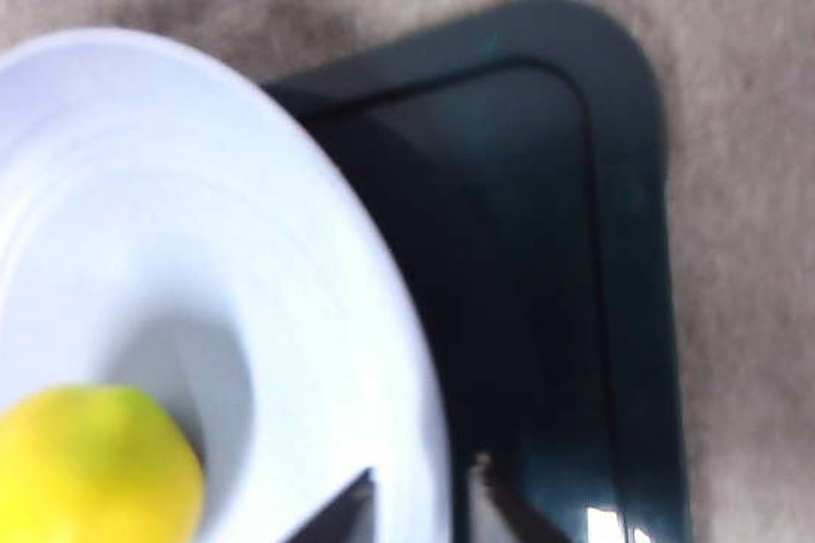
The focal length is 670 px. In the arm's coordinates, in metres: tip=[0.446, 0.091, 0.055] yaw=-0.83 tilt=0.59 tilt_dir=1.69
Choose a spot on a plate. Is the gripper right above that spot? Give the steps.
Plate: at (150, 230)
Where the gripper would land: (439, 511)
Offset right in the image ~ -0.089 m
Offset up in the image ~ 0.058 m
Image right, in the arm's axes = (cos(yaw), sin(yaw)) = (cos(-0.83), sin(-0.83)) = (0.675, -0.738)
Image up, in the arm's axes = (-sin(yaw), cos(yaw)) = (0.738, 0.675)
Move = offset right * image right + offset up * image up = -0.089 * (0.675, -0.738) + 0.058 * (0.738, 0.675) = (-0.017, 0.105) m
Goal = tip + move = (0.446, 0.091) + (-0.017, 0.105) = (0.429, 0.196) m
Distance to move = sqrt((-0.017)**2 + 0.105**2) = 0.106 m
Lined up (within 0.02 m)? 0.106 >= 0.02, so no
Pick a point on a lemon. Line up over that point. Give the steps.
Lemon: at (70, 504)
Where the gripper would land: (439, 511)
Offset right in the image ~ -0.073 m
Offset up in the image ~ -0.003 m
Image right, in the arm's axes = (cos(yaw), sin(yaw)) = (cos(-0.83), sin(-0.83)) = (0.675, -0.738)
Image up, in the arm's axes = (-sin(yaw), cos(yaw)) = (0.738, 0.675)
Move = offset right * image right + offset up * image up = -0.073 * (0.675, -0.738) + (-0.003) * (0.738, 0.675) = (-0.051, 0.052) m
Goal = tip + move = (0.446, 0.091) + (-0.051, 0.052) = (0.395, 0.143) m
Distance to move = sqrt((-0.051)**2 + 0.052**2) = 0.073 m
Lined up before the move (within 0.02 m)? 0.073 >= 0.02, so no
